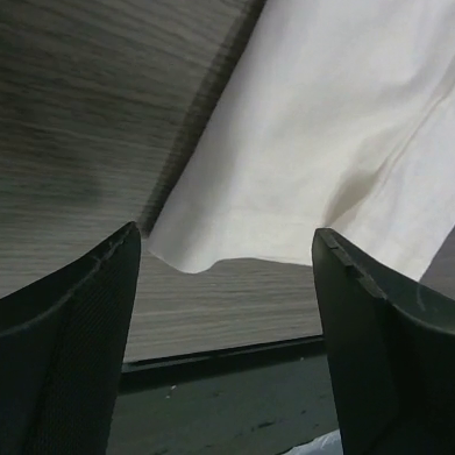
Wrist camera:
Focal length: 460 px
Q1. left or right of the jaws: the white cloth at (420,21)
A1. Right

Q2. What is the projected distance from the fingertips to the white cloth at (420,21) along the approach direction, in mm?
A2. 105mm

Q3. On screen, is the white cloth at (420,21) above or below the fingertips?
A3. Above

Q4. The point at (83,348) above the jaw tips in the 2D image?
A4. No

